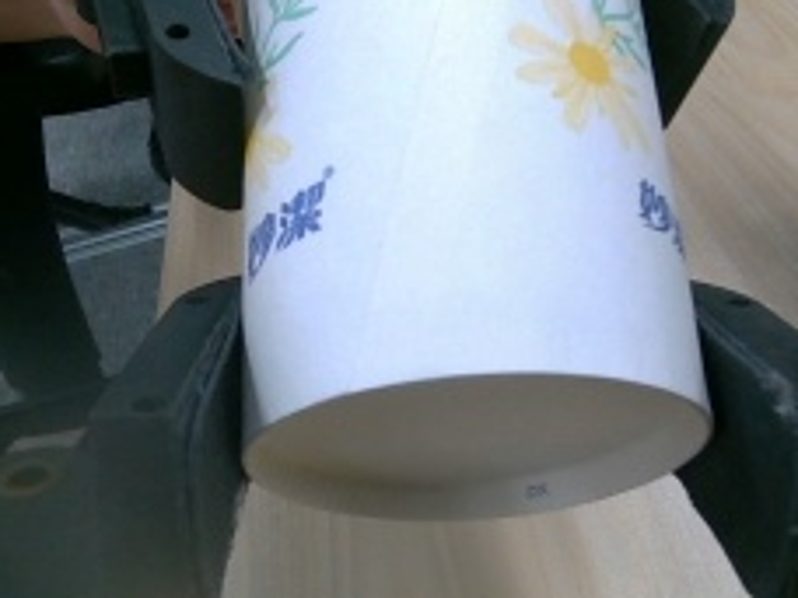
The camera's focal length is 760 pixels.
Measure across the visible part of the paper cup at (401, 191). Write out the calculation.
Real span ~ 4.2 cm
Endpoints: (247, 195), (671, 186)
Apparent span = sqrt((671 - 247)**2 + (195 - 186)**2) = 424 px
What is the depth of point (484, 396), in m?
0.064
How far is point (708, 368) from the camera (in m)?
0.081
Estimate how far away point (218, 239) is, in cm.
29.7
